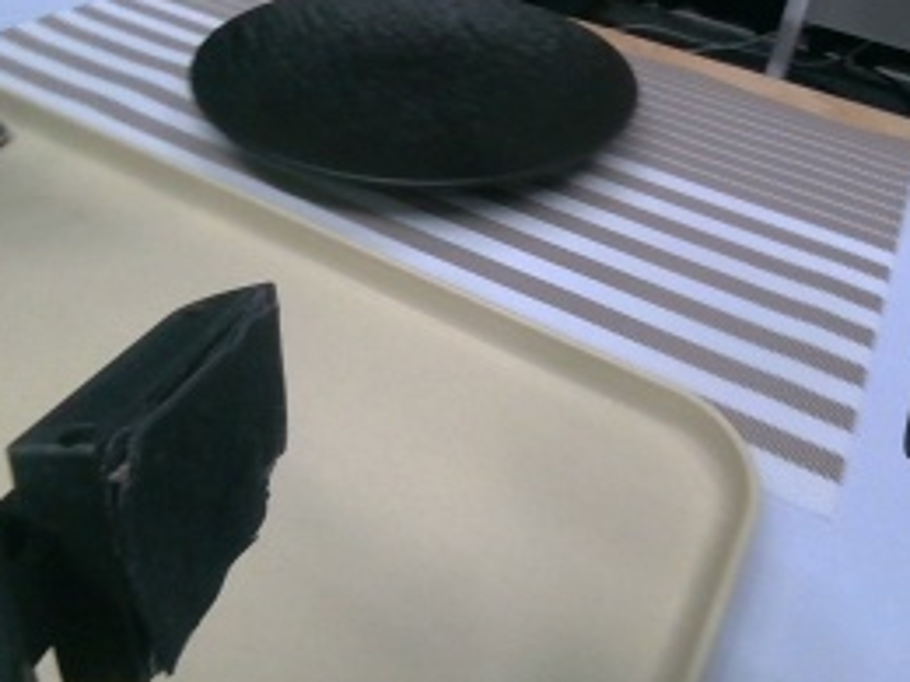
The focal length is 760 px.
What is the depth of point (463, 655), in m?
0.177
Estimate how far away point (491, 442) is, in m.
0.224
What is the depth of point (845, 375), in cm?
26.2
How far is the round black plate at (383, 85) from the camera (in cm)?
34.6
